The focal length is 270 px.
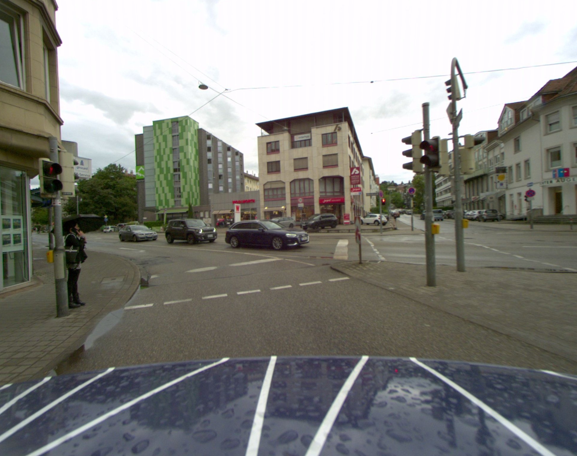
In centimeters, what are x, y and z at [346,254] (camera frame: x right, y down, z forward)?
(233, 108, 1128)

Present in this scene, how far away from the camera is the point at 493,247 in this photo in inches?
472

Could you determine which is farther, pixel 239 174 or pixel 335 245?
pixel 239 174

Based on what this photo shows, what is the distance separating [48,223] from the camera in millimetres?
4268

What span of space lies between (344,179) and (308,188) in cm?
597

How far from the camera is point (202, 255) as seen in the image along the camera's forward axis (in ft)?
41.3

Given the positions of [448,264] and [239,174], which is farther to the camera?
[239,174]

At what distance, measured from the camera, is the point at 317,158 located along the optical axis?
3855 centimetres

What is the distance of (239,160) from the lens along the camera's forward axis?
72.9 meters

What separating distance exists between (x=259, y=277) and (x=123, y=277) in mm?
4253

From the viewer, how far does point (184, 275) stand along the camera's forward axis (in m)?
8.34

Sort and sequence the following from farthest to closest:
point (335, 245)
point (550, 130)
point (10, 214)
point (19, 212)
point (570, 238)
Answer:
1. point (550, 130)
2. point (570, 238)
3. point (335, 245)
4. point (10, 214)
5. point (19, 212)

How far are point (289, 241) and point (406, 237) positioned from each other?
11.6 m

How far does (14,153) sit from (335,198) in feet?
115

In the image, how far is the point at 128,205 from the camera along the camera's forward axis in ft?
249

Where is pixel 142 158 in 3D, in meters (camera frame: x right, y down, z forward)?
(-32.07, -15.07, 56.91)

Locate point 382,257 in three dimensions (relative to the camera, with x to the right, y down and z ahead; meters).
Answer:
(3.49, 1.09, 10.46)

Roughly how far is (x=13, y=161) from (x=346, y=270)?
852 cm

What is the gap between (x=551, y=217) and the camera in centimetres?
2632

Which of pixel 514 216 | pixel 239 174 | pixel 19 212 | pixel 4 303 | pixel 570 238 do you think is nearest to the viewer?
pixel 4 303

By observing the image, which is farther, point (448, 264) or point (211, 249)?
point (211, 249)

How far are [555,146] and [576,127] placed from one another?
6.26 feet

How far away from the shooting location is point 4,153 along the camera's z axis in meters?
5.30
